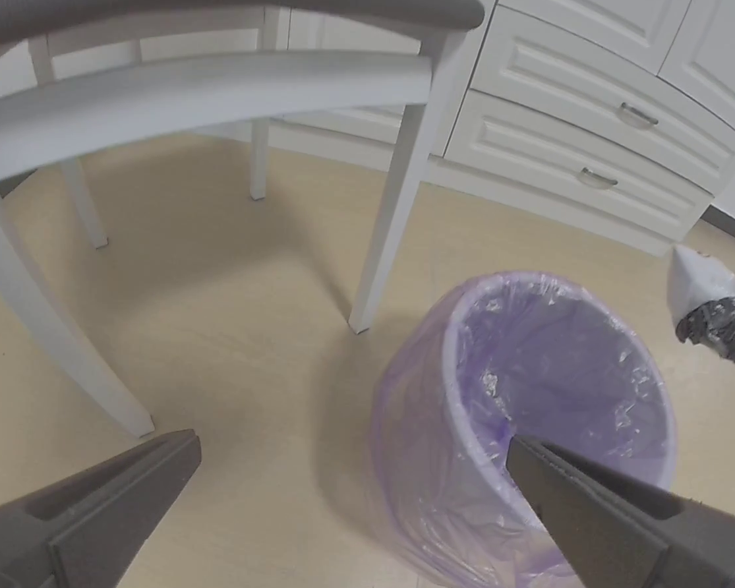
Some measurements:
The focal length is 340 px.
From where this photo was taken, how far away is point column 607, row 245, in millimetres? approx. 862 millimetres
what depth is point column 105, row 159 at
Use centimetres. approx. 67.8 centimetres
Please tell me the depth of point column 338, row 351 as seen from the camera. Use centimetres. approx. 49.5 centimetres
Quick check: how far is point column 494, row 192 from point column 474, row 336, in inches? approx. 27.0 inches
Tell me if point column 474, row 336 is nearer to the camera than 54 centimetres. yes
